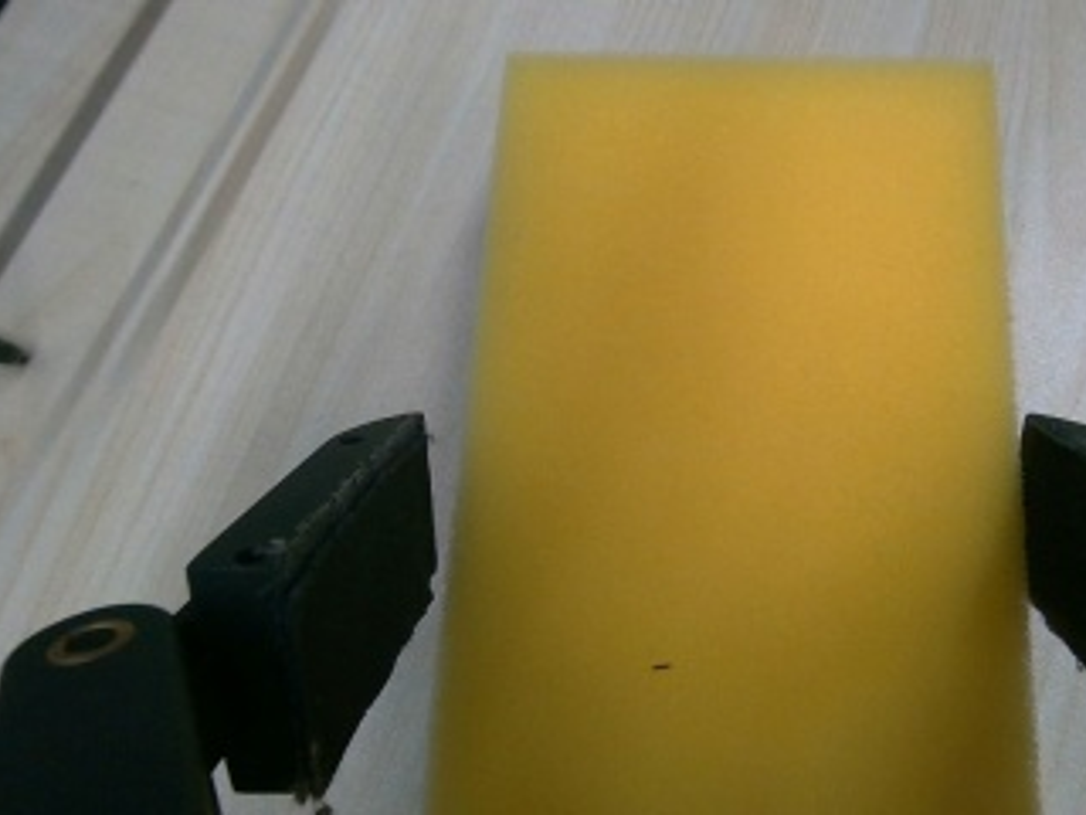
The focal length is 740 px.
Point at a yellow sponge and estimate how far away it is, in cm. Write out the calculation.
Pixel: (734, 443)
Opposite edges: (470, 436), (1013, 436)
Span in pixels = 1013 - 470 = 543 px
True span ~ 6.7 cm
Distance from the camera = focal length * true span / span in pixels = 740 * 6.7 / 543 = 9.1 cm
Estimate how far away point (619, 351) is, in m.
0.09
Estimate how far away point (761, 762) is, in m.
0.08
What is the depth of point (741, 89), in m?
0.10
